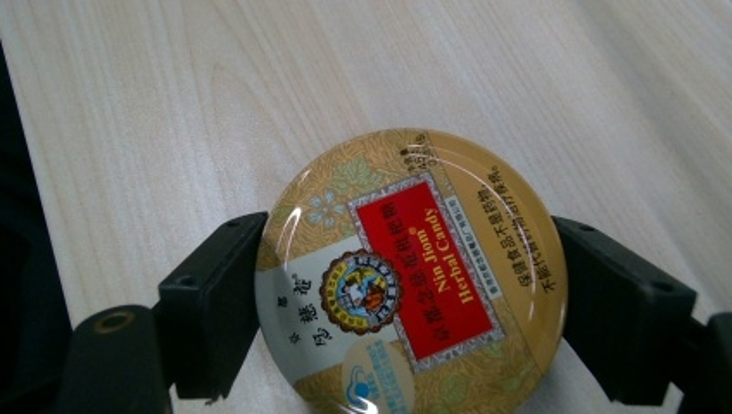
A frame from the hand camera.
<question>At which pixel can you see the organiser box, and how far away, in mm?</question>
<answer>Organiser box not visible</answer>
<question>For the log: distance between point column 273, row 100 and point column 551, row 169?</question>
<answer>Roughly 90 mm</answer>
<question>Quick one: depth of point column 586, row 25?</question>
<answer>Roughly 123 mm</answer>
